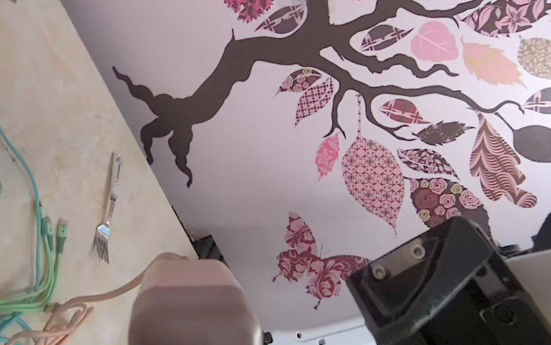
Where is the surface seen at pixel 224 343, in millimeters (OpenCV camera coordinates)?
(-11, 30, 85)

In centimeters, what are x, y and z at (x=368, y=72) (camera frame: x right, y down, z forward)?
(13.8, -15.1, 72.2)

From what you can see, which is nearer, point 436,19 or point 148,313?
point 148,313

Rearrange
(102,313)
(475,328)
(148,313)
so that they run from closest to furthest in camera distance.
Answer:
(148,313), (475,328), (102,313)

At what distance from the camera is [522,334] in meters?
0.220

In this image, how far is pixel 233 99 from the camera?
2.481 feet

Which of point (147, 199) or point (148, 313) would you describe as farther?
point (147, 199)

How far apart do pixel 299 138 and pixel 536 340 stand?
56.9 centimetres

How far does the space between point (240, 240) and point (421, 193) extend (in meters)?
0.323

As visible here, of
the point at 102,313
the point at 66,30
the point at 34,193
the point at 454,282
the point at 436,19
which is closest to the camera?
the point at 454,282

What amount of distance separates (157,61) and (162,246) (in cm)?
30.7

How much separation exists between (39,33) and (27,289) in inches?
14.07

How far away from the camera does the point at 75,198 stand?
52.4cm

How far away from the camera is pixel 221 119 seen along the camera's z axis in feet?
2.525

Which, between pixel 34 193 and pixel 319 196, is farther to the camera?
pixel 319 196

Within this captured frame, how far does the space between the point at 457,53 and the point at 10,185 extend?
642mm

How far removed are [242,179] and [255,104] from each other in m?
0.136

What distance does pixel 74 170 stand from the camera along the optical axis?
0.542m

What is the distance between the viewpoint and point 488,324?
22.6 cm

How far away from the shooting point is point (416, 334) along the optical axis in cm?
23.5

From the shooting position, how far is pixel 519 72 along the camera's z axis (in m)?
0.703

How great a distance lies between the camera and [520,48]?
2.271 feet

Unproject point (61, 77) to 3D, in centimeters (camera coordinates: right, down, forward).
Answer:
(-31.8, -13.1, 58.4)
